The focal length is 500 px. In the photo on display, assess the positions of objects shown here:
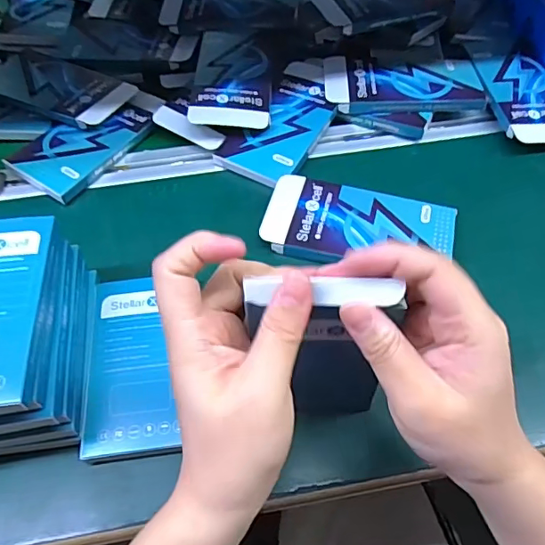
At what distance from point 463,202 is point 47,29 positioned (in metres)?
0.50

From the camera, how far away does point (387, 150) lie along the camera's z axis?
0.49 meters

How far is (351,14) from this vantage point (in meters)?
0.50

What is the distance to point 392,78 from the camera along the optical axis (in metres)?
0.50

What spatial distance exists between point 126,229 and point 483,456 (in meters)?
0.32

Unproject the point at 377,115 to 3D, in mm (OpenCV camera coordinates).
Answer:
(103, -155, 488)

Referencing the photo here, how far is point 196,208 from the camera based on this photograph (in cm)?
44.8

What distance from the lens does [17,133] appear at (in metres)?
0.49

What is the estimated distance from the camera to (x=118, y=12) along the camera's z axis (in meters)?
0.58

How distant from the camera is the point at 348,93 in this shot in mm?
487

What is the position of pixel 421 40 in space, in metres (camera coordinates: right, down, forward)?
(0.160, -0.249, 0.532)

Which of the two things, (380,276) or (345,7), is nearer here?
(380,276)

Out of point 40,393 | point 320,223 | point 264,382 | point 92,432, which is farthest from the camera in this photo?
point 320,223

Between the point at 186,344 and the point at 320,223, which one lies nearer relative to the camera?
the point at 186,344

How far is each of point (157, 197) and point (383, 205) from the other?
0.20m

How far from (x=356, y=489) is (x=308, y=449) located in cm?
17.5

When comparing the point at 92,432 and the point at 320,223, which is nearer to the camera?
the point at 92,432

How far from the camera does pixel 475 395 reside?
0.712ft

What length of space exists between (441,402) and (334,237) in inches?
8.12

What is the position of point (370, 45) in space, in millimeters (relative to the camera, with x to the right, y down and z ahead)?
(106, -245, 535)

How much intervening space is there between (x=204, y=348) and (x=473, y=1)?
0.55 metres

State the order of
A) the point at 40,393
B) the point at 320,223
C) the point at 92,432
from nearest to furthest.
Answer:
the point at 40,393 < the point at 92,432 < the point at 320,223

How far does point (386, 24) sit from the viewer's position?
20.32 inches
